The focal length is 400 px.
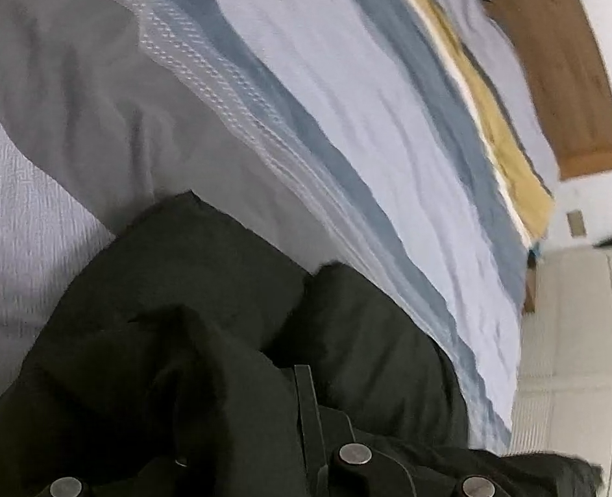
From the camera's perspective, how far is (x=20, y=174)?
20.4 cm

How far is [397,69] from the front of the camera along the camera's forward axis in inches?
25.68

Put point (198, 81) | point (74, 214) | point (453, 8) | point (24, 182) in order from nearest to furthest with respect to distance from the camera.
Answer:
point (24, 182) → point (74, 214) → point (198, 81) → point (453, 8)

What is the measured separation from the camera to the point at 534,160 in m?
1.201

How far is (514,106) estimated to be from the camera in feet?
3.684

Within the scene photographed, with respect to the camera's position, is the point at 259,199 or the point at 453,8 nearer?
the point at 259,199

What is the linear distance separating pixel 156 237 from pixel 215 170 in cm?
10.8

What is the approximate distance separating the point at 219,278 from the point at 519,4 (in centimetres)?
146.3

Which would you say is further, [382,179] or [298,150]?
[382,179]

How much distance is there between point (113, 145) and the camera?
25.9cm

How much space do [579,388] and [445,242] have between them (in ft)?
4.039

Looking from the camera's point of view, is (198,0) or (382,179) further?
(382,179)

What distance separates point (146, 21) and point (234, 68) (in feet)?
0.332

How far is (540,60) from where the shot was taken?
1.187 metres

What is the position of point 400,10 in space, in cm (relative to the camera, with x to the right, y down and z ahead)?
(21.6, -51.9, 74.9)

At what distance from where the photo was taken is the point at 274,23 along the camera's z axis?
1.388ft

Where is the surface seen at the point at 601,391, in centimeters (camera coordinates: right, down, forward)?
(121.0, 54.1, 121.2)

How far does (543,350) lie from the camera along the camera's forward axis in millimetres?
1519

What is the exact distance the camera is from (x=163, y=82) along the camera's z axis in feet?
0.987

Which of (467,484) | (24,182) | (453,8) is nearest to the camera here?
(467,484)

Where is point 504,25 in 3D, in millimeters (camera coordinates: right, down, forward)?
(730, -808, 1157)

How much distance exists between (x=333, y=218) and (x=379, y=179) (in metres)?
0.130

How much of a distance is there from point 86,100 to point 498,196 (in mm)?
1053
